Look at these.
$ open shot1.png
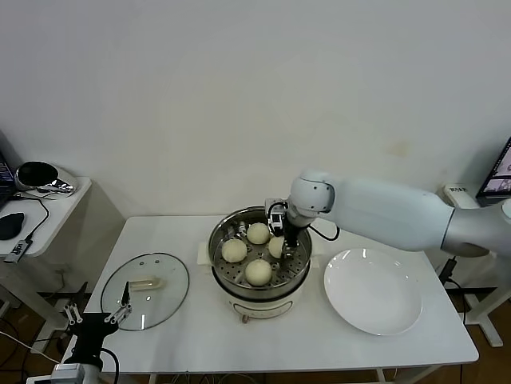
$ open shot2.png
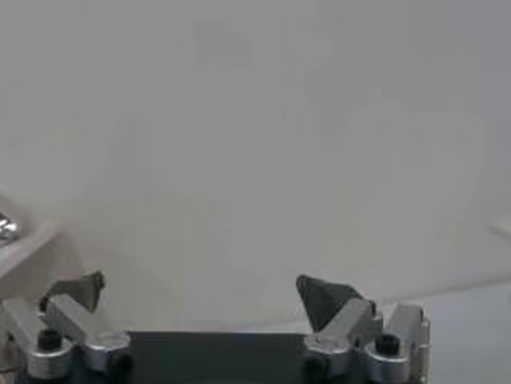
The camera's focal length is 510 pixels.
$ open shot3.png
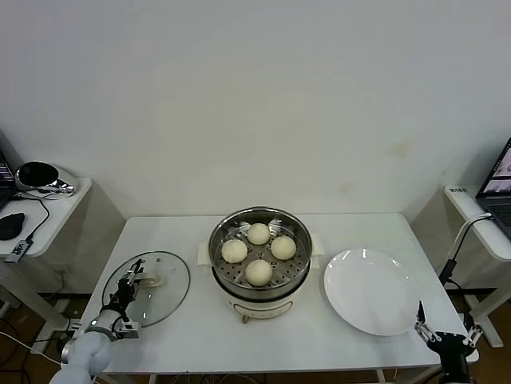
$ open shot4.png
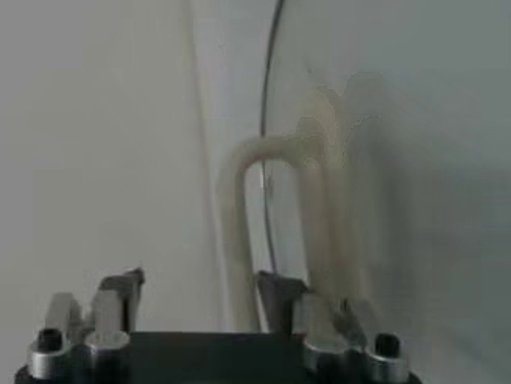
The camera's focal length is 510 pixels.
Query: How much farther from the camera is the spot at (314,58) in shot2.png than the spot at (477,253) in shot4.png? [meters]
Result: 0.496 meters.
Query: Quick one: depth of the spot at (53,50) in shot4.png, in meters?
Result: Approximately 0.493 meters.
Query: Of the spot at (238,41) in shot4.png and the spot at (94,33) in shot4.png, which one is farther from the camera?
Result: The spot at (94,33) in shot4.png.
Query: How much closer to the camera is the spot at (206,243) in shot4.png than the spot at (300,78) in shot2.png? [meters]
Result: 0.134 meters.
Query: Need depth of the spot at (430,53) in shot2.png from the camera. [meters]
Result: Approximately 0.676 meters.
